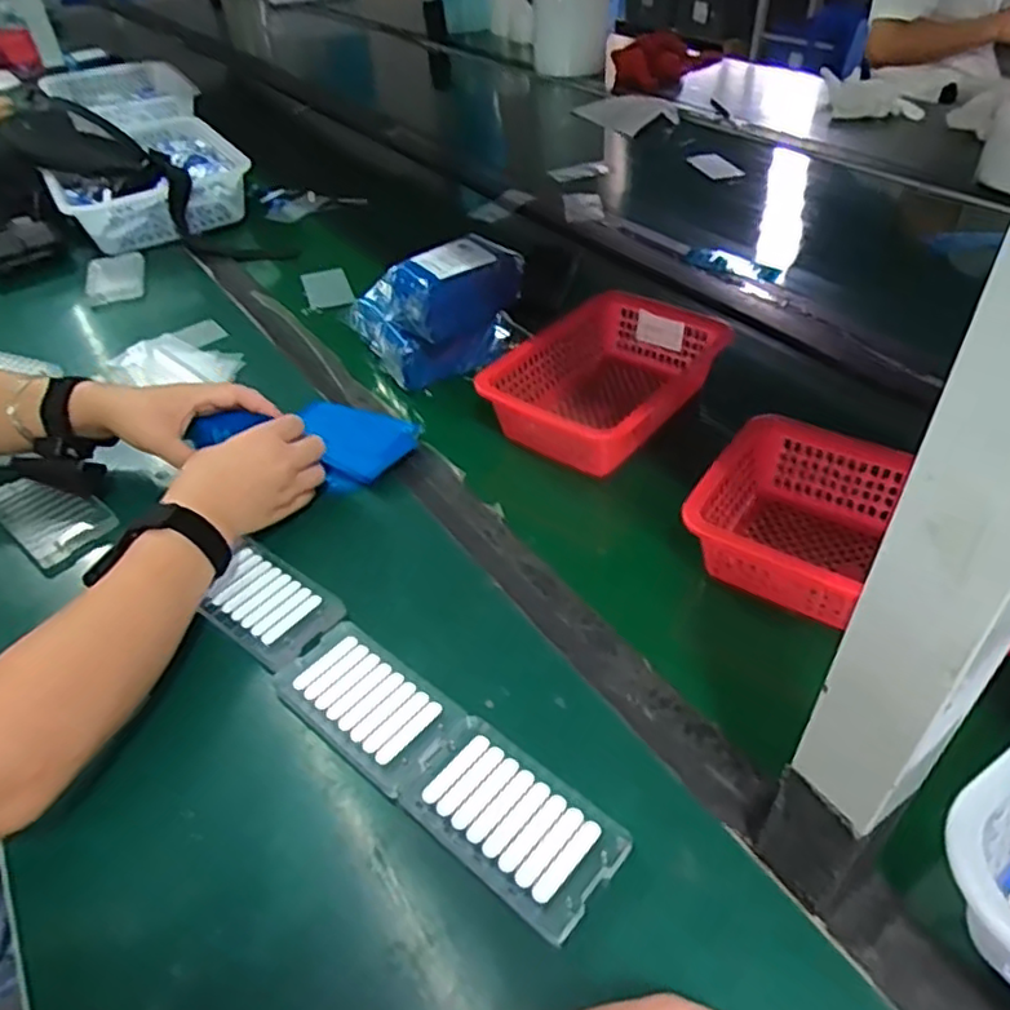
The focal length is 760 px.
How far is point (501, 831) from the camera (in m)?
0.42
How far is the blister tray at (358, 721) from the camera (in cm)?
49.2
